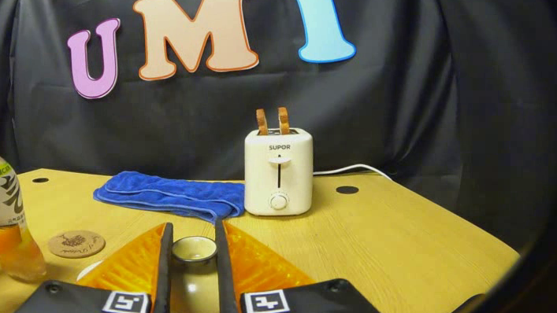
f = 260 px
Question: Range to the cup at (192, 278)?
Answer: The cup at (192, 278) sits about 11.0 cm away.

Question: Determine whether pixel (281, 68) or the round brown coaster at (75, 243) is closer to the camera.
Answer: The round brown coaster at (75, 243) is closer to the camera.

Question: Depth to the bottle at (1, 195), please.
Answer: Somewhere near 12.5 cm.

Question: Compute the depth of the white toaster at (279, 171) in camera coordinates.
Answer: Maybe 43.4 cm.

Question: How far is pixel (120, 68) from me, looking through this camera?
Answer: It's roughly 67.1 cm from the lens.

